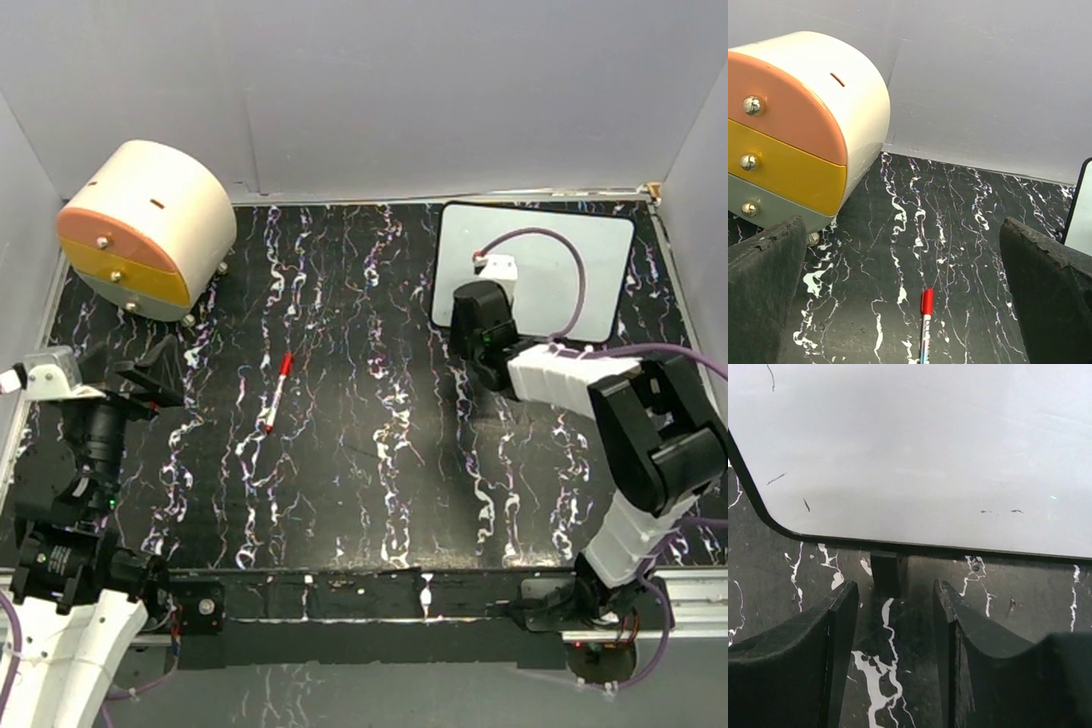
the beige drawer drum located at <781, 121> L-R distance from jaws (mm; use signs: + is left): 135
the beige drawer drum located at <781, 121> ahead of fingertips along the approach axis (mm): 200
